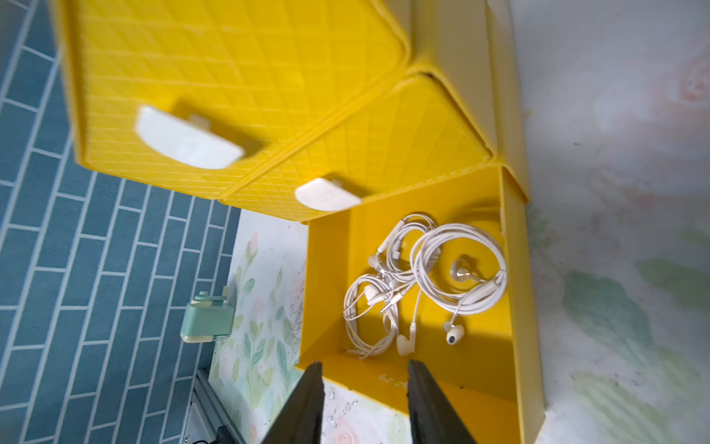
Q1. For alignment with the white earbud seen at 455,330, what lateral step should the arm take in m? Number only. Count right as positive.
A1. +0.073

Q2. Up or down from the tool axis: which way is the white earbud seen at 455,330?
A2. down

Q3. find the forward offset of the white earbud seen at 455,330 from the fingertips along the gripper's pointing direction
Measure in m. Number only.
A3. 0.077

